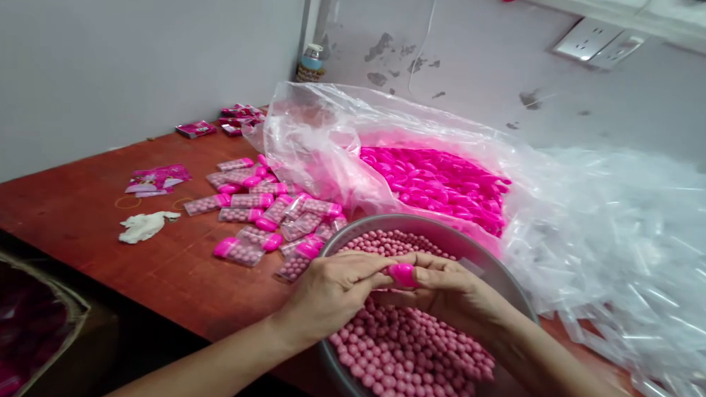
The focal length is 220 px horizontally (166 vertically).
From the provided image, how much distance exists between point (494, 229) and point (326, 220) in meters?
0.358

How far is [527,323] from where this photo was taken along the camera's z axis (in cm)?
21.4

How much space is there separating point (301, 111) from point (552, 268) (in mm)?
662

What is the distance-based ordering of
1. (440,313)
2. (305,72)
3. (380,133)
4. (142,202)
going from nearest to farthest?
(440,313) < (142,202) < (380,133) < (305,72)

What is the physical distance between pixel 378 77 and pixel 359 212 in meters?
0.677

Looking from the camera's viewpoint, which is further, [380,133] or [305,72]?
[305,72]

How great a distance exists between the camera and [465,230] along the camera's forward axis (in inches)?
15.73

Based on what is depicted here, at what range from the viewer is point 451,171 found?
517mm

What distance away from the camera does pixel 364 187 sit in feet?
1.349

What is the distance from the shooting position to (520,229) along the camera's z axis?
17.91 inches

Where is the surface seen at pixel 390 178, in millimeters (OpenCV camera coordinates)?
(78, -56, 455)

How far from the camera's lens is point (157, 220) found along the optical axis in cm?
34.4

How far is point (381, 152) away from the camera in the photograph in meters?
0.523

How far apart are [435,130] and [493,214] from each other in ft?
0.873

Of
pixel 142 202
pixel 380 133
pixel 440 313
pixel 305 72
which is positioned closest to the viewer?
pixel 440 313

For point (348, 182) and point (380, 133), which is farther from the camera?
point (380, 133)

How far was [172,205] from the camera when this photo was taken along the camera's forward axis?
376 millimetres

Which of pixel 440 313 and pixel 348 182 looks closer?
pixel 440 313

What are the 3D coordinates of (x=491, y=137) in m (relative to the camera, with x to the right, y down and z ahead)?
(0.319, -0.187, 0.500)

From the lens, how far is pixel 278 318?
19.6 centimetres

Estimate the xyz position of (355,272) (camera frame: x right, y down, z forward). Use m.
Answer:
(0.002, 0.088, 0.205)

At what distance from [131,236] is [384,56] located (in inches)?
34.95

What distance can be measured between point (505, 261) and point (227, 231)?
48.9cm
